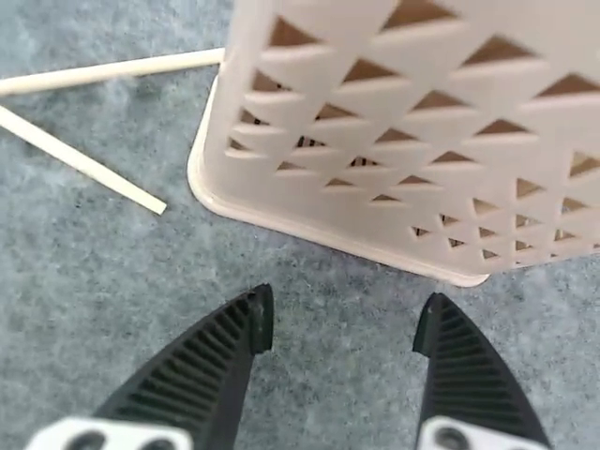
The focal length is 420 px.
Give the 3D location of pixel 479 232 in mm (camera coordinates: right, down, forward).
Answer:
(57, 2, 140)

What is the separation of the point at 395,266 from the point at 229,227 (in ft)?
0.23

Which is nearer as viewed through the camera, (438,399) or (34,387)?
(438,399)

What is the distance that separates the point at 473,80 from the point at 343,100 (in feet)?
0.08

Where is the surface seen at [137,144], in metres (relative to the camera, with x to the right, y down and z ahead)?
(-0.063, -0.030, 0.157)

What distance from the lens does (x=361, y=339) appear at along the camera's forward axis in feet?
0.54

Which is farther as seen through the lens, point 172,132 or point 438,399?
point 172,132

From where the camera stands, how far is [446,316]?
11.8 cm

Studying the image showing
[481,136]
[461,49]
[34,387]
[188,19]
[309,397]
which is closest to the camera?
[461,49]

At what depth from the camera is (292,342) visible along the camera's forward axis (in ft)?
0.51

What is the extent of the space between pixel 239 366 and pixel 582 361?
172 mm

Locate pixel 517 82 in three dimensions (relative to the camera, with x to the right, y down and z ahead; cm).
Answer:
(3.8, -2.6, 7.6)

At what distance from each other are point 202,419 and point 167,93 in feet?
0.42

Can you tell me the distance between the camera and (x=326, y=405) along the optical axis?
0.15 meters

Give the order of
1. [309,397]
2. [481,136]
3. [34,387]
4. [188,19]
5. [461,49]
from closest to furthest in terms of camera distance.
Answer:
[461,49], [481,136], [34,387], [309,397], [188,19]

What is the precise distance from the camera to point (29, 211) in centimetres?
14.0

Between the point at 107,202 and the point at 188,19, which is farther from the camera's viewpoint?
the point at 188,19

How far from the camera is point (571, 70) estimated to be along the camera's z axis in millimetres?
72

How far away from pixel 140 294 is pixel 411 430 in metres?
0.11

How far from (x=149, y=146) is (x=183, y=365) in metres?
0.09

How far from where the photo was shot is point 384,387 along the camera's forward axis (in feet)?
0.53

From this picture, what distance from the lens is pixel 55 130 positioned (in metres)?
0.15

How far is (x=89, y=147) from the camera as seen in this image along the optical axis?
0.497ft
